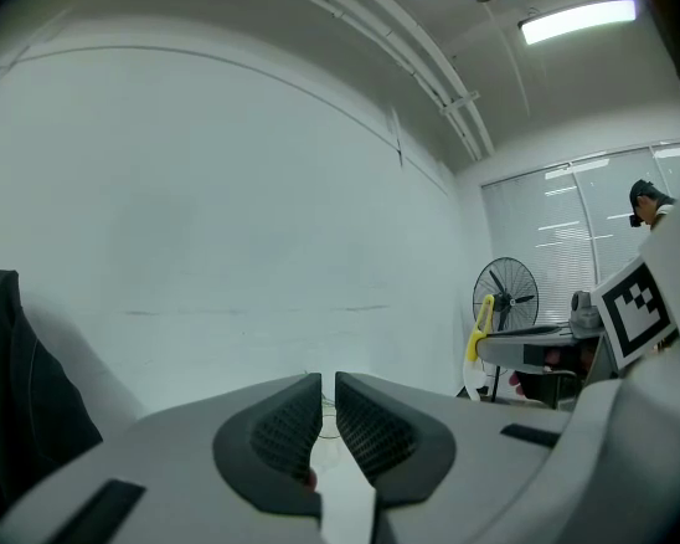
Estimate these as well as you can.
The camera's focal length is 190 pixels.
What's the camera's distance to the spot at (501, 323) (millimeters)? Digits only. 1410
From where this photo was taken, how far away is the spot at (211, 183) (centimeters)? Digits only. 49.9
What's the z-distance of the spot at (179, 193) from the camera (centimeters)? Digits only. 43.3
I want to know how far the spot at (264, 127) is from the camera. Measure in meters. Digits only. 0.636
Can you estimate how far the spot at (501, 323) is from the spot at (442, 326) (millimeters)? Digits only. 659
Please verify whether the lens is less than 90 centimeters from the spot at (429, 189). no
